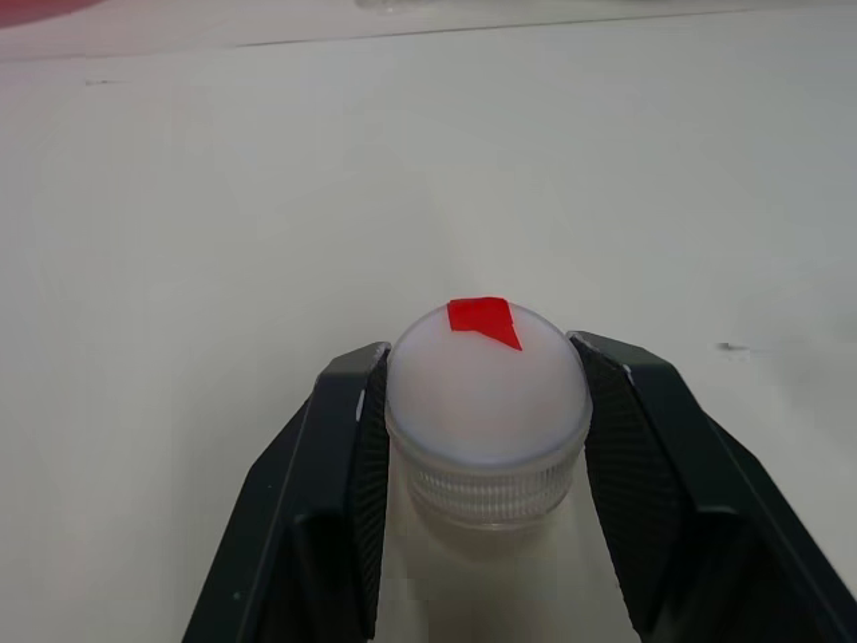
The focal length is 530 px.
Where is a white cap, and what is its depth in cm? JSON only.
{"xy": [489, 415], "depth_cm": 8.1}
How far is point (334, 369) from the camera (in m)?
0.081
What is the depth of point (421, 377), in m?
0.087
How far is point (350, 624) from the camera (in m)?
0.065
